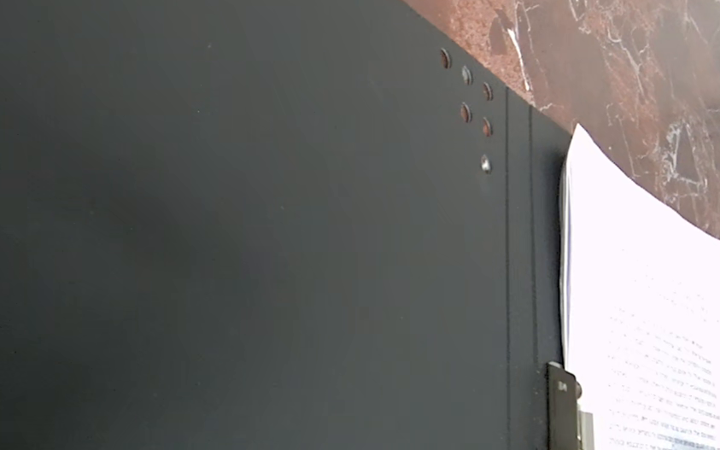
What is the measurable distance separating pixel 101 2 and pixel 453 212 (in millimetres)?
138

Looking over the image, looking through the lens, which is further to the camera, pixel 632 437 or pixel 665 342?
pixel 665 342

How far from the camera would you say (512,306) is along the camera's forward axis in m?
0.240

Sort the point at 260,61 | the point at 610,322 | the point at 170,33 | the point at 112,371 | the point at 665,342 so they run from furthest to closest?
the point at 665,342
the point at 610,322
the point at 260,61
the point at 170,33
the point at 112,371

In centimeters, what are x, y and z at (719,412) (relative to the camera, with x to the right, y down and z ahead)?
(20.3, 10.3, 40.6)

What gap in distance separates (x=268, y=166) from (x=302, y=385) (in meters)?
0.055

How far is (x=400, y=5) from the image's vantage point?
21.2 centimetres

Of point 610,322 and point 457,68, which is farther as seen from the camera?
point 610,322

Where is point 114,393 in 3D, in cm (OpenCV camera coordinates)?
(-5.1, 3.3, 11.2)

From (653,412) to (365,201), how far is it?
0.219 metres

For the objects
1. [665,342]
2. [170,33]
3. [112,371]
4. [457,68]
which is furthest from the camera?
[665,342]

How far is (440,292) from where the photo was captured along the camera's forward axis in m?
0.204

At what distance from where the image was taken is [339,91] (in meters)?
0.179

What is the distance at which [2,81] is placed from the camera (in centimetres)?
10.1

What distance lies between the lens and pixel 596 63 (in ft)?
1.158

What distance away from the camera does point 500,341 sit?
23.0cm

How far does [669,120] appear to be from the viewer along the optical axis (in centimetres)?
43.7

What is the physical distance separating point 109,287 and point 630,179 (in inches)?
12.66

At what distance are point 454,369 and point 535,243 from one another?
78 millimetres

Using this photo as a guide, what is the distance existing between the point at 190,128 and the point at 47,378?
0.208 ft

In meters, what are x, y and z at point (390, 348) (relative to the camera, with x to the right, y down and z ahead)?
(0.007, 0.034, 0.181)

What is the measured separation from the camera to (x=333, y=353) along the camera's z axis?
0.532 feet

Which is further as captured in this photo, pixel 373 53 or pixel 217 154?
pixel 373 53
